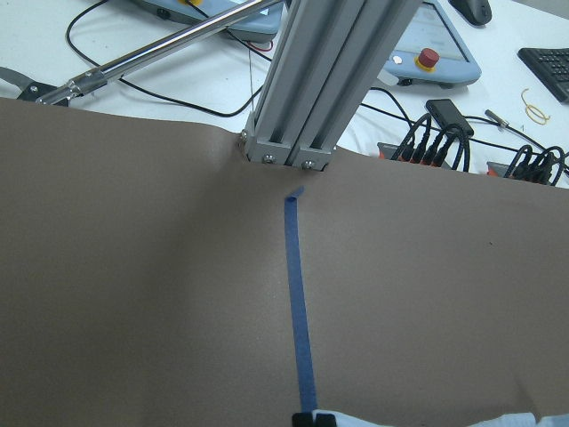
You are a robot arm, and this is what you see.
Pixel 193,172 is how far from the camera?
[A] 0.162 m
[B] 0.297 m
[B]
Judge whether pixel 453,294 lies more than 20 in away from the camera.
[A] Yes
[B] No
[B]
